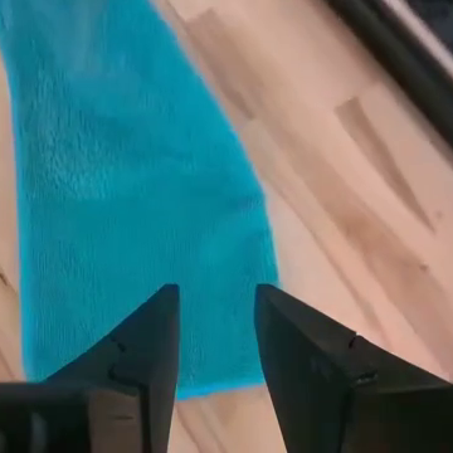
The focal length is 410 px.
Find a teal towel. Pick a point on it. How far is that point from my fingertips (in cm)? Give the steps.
Where the fingertips would meet: pixel (219, 297), depth ~ 10.9 cm
Teal towel: pixel (142, 218), depth ~ 26.9 cm
Forward = object depth - fingertip depth = 26.9 - 10.9 = 16.0 cm
Right of the fingertips ~ -3.5 cm
Down from the fingertips ~ -2.5 cm
Straight-line distance = sqrt(forward**2 + right**2 + down**2) = sqrt(16.0**2 + (-3.5)**2 + (-2.5)**2) = 16.6 cm
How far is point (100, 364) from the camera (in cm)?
6.3
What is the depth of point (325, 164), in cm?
27.6
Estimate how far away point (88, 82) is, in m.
0.28
